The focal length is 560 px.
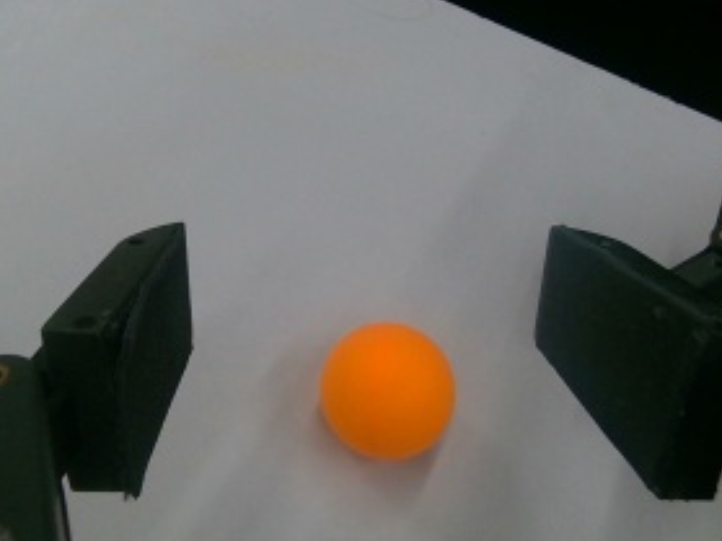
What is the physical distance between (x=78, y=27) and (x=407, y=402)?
0.243 m

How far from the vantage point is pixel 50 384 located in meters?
0.068

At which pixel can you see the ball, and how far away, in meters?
[389, 389], 0.155 meters

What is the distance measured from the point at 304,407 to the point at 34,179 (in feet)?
0.447

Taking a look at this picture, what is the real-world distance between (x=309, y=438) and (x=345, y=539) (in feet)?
0.100

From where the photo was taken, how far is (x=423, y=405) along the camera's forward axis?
0.514ft

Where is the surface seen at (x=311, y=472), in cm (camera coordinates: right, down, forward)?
(-1.5, 6.1, 17.2)

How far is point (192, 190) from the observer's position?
0.728ft

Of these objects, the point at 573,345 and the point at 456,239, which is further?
the point at 456,239

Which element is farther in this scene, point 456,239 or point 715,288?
point 456,239

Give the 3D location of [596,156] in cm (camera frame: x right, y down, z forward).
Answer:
(11.9, -5.8, 29.5)

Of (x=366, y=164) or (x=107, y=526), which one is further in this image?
(x=366, y=164)

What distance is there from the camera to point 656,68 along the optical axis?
42.0cm

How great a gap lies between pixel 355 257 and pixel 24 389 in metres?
0.165

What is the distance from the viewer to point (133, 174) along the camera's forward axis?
219 millimetres

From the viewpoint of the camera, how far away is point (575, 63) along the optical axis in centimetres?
34.1

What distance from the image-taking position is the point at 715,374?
0.075 meters

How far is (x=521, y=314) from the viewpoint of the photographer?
0.227m
